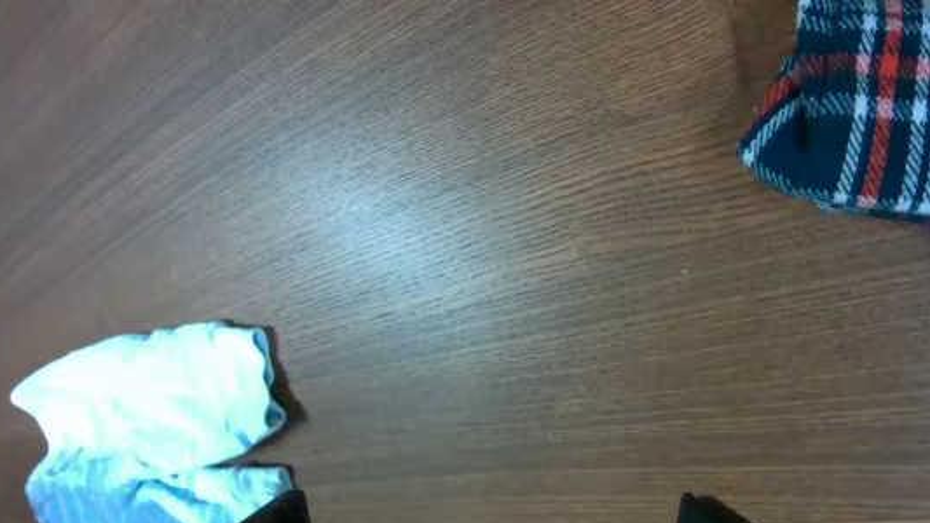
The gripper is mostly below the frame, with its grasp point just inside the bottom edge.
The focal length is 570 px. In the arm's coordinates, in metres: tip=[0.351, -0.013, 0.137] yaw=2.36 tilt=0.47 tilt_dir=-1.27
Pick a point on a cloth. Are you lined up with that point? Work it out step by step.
Cloth: at (150, 407)
Where the gripper would land: (662, 328)
Error right in the image: about -0.337 m
Error up in the image: about -0.092 m
Image right, in the arm's axes = (cos(yaw), sin(yaw)) = (cos(2.36), sin(2.36)) = (-0.710, 0.704)
Image up, in the arm's axes = (-sin(yaw), cos(yaw)) = (-0.704, -0.710)
Move = error right * image right + error up * image up = -0.337 * (-0.710, 0.704) + (-0.092) * (-0.704, -0.710) = (0.304, -0.172) m
Target = tip + move = (0.351, -0.013) + (0.304, -0.172) = (0.655, -0.185) m
Distance to move = sqrt(0.304^2 + (-0.172)^2) = 0.349 m
Lined up (within 0.02 m)? 0.349 >= 0.02, so no
